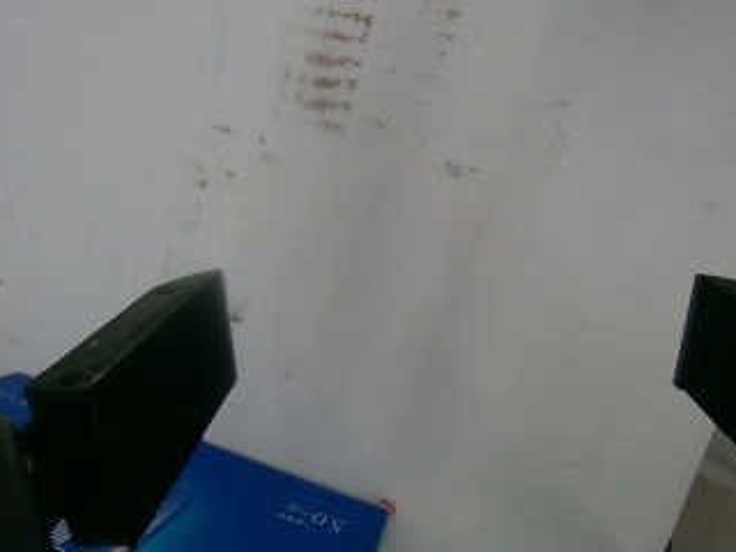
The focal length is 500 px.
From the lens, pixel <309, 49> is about 258 millimeters away.
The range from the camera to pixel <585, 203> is 237 millimeters.
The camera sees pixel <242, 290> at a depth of 281 millimeters.
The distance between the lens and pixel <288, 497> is 267 millimeters.
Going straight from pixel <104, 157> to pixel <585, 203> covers 261 millimeters.
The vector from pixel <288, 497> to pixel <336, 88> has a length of 215 millimeters.
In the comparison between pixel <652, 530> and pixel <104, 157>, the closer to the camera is pixel <652, 530>.
